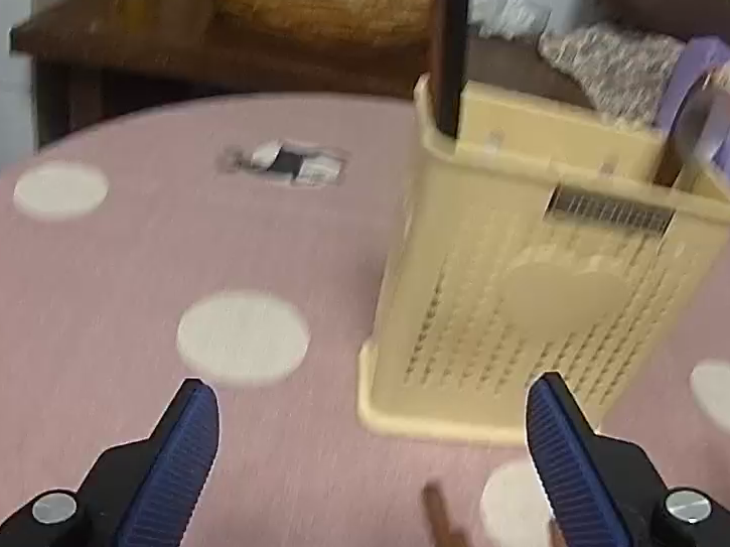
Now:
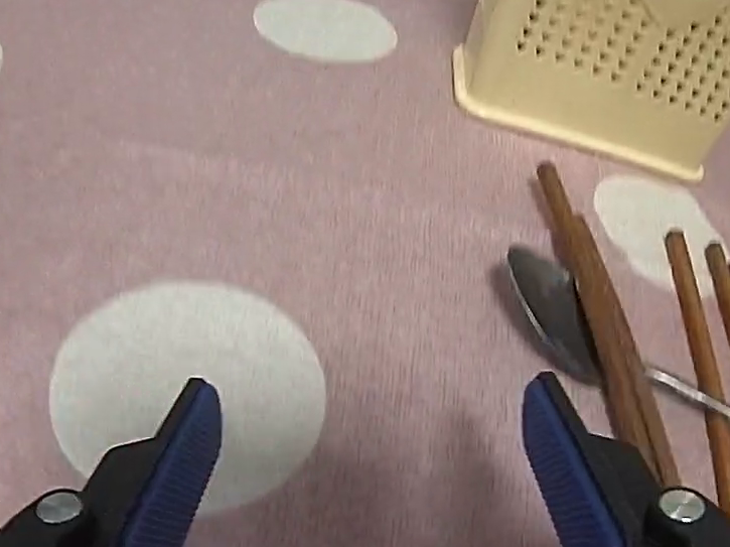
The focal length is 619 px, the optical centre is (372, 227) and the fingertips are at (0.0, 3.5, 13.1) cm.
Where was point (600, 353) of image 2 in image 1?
out of view
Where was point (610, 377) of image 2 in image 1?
out of view
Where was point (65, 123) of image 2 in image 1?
[25, 472]
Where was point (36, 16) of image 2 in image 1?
out of view
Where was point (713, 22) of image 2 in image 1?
[591, 328]
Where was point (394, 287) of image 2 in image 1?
out of view
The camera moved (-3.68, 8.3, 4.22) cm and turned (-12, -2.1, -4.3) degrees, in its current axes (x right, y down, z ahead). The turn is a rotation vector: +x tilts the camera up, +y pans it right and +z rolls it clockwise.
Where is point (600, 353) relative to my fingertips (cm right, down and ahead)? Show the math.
In image 1: out of view, so can't triangulate
Estimated depth ~ 17.8 cm
Right of the camera ~ 7.0 cm
Down from the camera ~ 3.9 cm
From the fingertips = (right, down, depth) - fingertips = (7.0, 3.9, 17.8) - (0.0, 3.5, 13.1) = (7.0, 0.4, 4.7) cm
Between the fingers? no
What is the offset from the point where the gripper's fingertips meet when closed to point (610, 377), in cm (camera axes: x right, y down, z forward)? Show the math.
In image 1: out of view, so can't triangulate
Estimated depth ~ 17.2 cm
Right of the camera ~ 7.1 cm
Down from the camera ~ 4.5 cm
From the fingertips = (right, down, depth) - fingertips = (7.1, 4.5, 17.2) - (0.0, 3.5, 13.1) = (7.1, 1.0, 4.1) cm
Between the fingers? no
